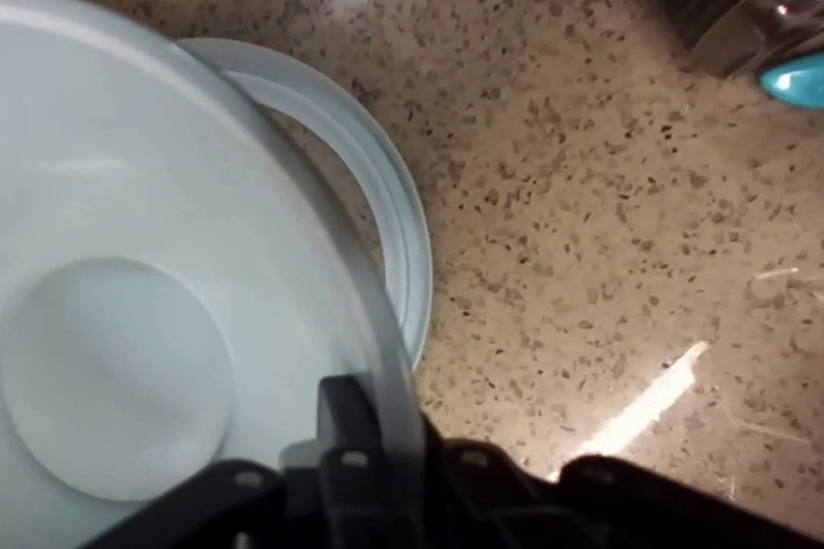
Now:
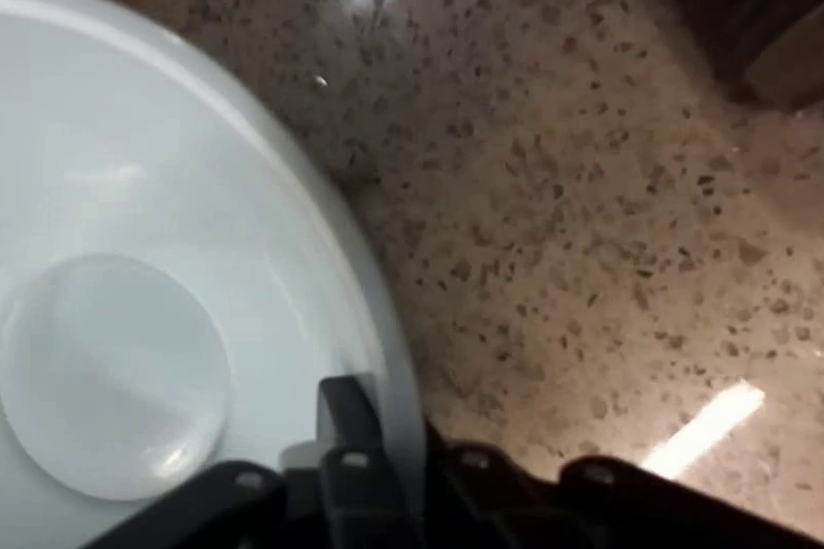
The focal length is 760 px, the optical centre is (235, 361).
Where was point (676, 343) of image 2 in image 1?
[646, 246]
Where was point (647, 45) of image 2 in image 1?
[624, 32]
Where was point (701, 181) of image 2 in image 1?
[663, 129]
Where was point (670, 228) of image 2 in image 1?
[641, 163]
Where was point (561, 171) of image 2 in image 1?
[563, 124]
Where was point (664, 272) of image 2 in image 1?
[637, 195]
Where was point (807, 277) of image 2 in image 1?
[736, 195]
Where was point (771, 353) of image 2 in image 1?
[712, 251]
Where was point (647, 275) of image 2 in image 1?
[625, 197]
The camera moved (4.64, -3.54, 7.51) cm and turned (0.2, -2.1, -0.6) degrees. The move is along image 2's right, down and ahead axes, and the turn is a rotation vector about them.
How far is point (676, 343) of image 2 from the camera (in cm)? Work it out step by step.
In image 1: (646, 246)
Lens distortion: small
Without the rotation = (646, 246) rotated by (-0.2, 2.1, 0.6) degrees = (684, 251)
Shift in y = 251 - 343 = -92 px
Pixels from centre = 251 - 361 = -110 px
Depth = (focal length · move down - pixels from centre · move ahead) / shift = (760 · (-3.54) - (-110) · 7.51) / (-92) = (-2690.4 - (-826.1)) / (-92) = -1864.3 / (-92) = 20.3 cm
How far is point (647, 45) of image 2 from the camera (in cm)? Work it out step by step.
In image 1: (624, 32)
Lens distortion: small
Without the rotation = (624, 32) rotated by (-0.2, 2.1, 0.6) degrees = (663, 33)
Shift in x = 663 - 647 = 16 px
Pixels from centre = 663 - 235 = 428 px
Depth = (focal length · move right - pixels from centre · move ahead) / shift = (760 · 4.64 - 428 · 7.51) / 16 = (3526.4 - 3214.28) / 16 = 312.12 / 16 = 19.5 cm
